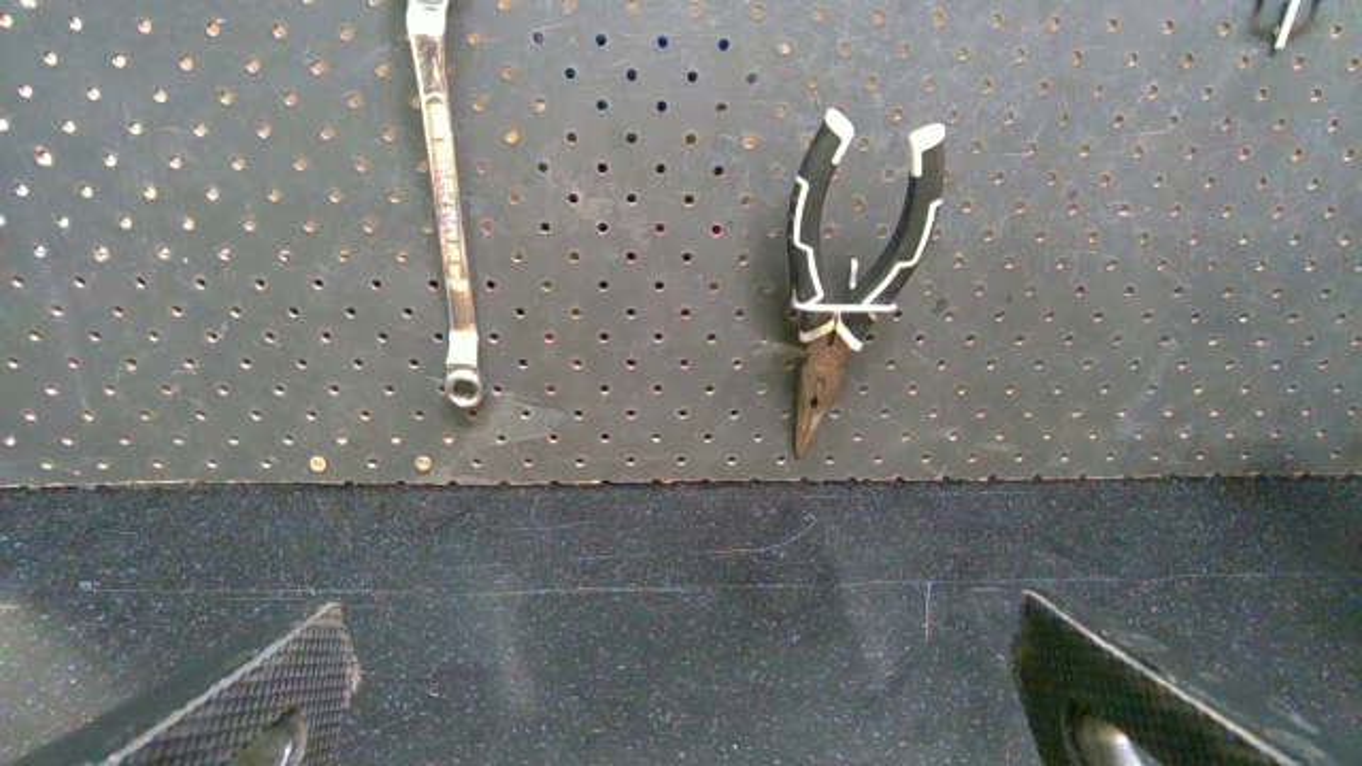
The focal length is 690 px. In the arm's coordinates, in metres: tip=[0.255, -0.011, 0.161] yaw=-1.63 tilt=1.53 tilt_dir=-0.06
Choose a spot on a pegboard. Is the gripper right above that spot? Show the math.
Pegboard: pixel (1107, 320)
Spot straight below the gripper: below the picture
Offset right in the picture ≈ 0.207 m
Offset up in the picture ≈ 0.260 m
Picture right, in the arm's axes = (cos(yaw), sin(yaw)) = (cos(-1.63), sin(-1.63)) = (-0.059, -0.998)
Picture up, in the arm's axes = (-sin(yaw), cos(yaw)) = (0.998, -0.059)
Move = offset right · picture right + offset up · picture up = 0.207 · (-0.059, -0.998) + 0.260 · (0.998, -0.059) = (0.247, -0.222) m
Goal = tip + move = (0.255, -0.011) + (0.247, -0.222) = (0.502, -0.233) m
Distance to move = √(0.247² + (-0.222)²) = 0.332 m
Lined up (within 0.02 m)? 0.332 ≥ 0.02, so no
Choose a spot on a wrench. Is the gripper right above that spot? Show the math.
Wrench: pixel (450, 213)
Spot straight below the gripper: below the picture
Offset right in the picture ≈ -0.107 m
Offset up in the picture ≈ 0.224 m
Picture right, in the arm's axes = (cos(yaw), sin(yaw)) = (cos(-1.63), sin(-1.63)) = (-0.059, -0.998)
Picture up, in the arm's axes = (-sin(yaw), cos(yaw)) = (0.998, -0.059)
Move = offset right · picture right + offset up · picture up = -0.107 · (-0.059, -0.998) + 0.224 · (0.998, -0.059) = (0.230, 0.094) m
Goal = tip + move = (0.255, -0.011) + (0.230, 0.094) = (0.485, 0.083) m
Distance to move = √(0.230² + 0.094²) = 0.248 m
Lined up (within 0.02 m)? 0.248 ≥ 0.02, so no
